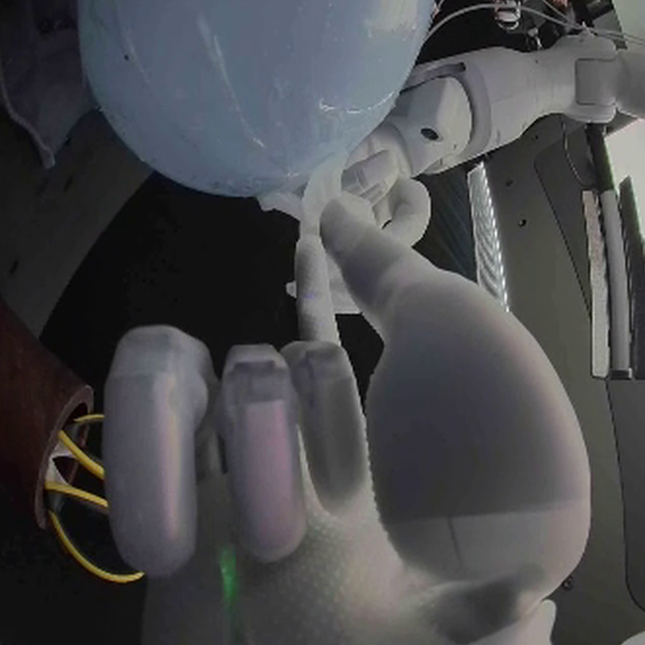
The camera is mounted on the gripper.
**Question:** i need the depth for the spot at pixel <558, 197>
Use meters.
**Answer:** I'd say 1.355 meters.

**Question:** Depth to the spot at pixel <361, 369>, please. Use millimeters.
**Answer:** Looks like 880 millimeters.

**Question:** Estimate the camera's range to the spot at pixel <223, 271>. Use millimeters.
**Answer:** It's 665 millimeters away.

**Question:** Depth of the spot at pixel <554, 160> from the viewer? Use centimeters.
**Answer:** That's 145.7 centimeters.

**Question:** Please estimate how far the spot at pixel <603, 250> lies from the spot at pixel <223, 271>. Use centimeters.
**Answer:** Looks like 92.1 centimeters.

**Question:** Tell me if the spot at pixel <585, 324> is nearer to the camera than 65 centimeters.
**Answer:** No.

